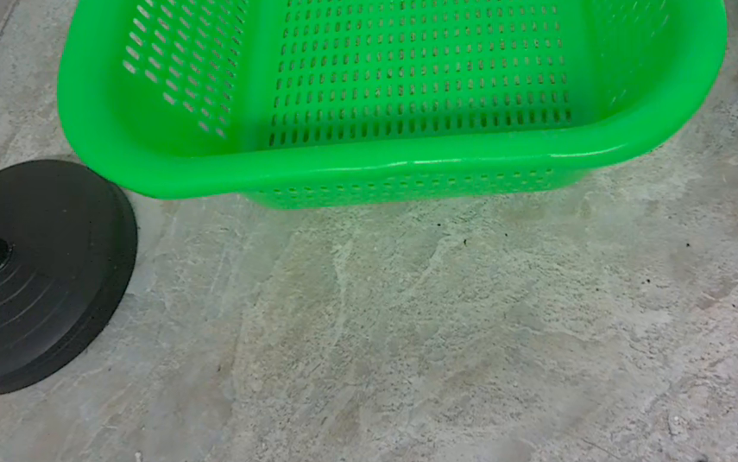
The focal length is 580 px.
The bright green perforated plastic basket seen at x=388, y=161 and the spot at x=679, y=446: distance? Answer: 16.3 centimetres
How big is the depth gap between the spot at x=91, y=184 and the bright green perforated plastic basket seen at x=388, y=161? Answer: 12.7 centimetres
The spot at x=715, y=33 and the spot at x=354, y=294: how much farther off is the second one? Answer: 10.4 centimetres
